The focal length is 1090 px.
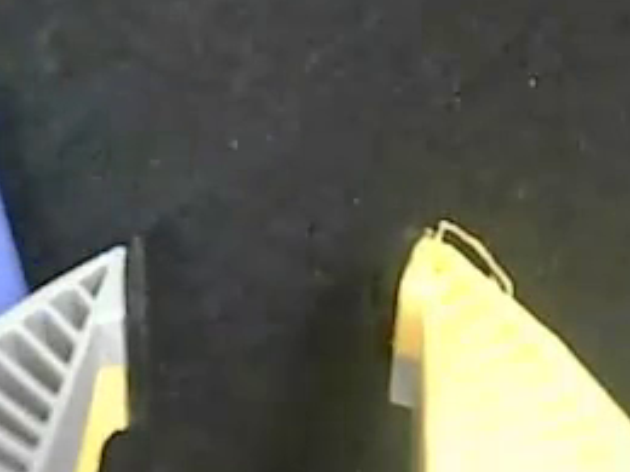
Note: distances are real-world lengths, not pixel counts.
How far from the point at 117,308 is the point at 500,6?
6.7 centimetres

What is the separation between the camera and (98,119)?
12.8 centimetres

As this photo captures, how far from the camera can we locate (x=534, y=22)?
0.485ft

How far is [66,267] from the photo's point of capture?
0.426ft

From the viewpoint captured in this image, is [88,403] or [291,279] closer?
[88,403]

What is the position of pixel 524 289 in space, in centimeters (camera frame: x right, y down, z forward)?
(2.9, 0.7, 15.6)

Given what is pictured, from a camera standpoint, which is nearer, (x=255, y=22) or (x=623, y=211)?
(x=255, y=22)

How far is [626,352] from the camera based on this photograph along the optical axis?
0.544 ft

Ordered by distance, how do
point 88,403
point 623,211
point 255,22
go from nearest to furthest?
point 88,403
point 255,22
point 623,211

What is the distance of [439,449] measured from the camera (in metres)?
0.100

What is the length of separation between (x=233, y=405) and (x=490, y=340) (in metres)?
0.040

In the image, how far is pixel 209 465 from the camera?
0.470 feet

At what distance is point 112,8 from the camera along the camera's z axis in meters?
0.125

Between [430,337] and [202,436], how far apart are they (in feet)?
0.127

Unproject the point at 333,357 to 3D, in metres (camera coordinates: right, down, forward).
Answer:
(0.002, 0.016, 0.147)

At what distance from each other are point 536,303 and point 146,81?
65mm

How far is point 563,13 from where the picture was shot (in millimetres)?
149

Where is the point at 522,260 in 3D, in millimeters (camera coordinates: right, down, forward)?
(28, 3, 155)

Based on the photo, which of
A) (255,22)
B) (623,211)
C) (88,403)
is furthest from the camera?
(623,211)

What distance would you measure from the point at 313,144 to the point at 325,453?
4.2 cm

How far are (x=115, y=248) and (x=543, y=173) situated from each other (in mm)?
60

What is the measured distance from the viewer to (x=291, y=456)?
148 millimetres
